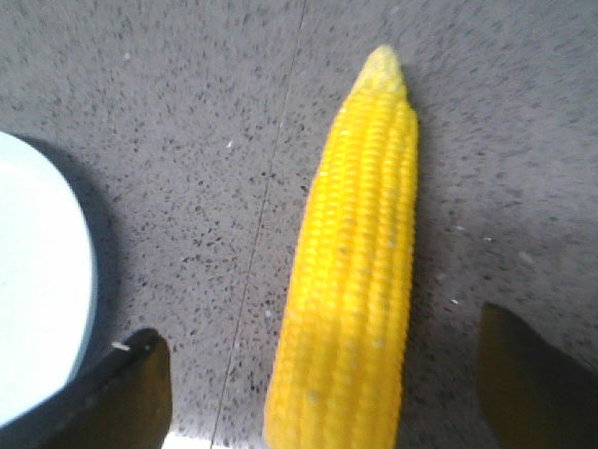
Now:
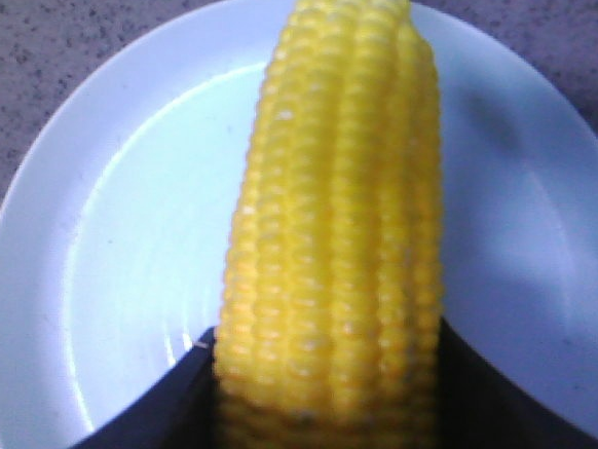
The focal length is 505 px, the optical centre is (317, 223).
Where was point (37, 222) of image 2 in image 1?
out of view
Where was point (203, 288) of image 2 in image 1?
out of view
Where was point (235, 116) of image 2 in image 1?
out of view
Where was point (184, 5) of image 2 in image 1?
out of view
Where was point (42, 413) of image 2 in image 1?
out of view
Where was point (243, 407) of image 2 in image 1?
on the gripper
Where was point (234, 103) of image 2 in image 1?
out of view
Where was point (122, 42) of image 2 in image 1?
out of view
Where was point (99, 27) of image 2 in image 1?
out of view
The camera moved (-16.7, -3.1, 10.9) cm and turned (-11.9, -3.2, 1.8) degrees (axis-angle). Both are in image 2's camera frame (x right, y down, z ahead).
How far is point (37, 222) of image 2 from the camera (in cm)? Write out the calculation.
In image 1: out of view, so can't triangulate
Depth ≈ 15.7 cm
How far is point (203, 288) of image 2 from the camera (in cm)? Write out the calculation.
In image 1: out of view, so can't triangulate
Depth ≈ 15.9 cm
